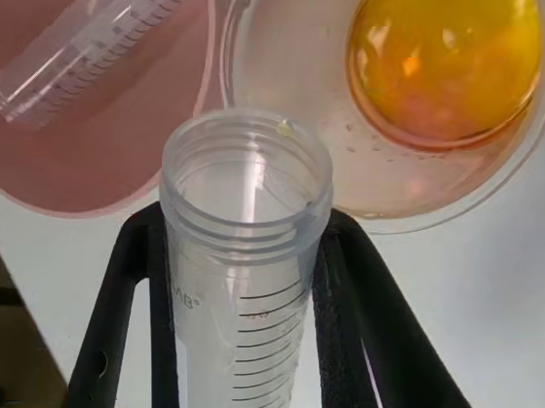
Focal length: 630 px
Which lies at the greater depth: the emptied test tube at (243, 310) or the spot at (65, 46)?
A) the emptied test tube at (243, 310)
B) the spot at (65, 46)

B

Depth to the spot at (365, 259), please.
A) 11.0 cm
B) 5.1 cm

A

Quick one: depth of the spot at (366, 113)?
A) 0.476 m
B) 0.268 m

B

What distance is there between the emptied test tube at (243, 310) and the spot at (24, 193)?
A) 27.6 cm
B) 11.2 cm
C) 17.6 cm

C

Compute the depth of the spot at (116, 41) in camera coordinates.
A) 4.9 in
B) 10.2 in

B

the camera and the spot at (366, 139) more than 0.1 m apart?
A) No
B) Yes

B

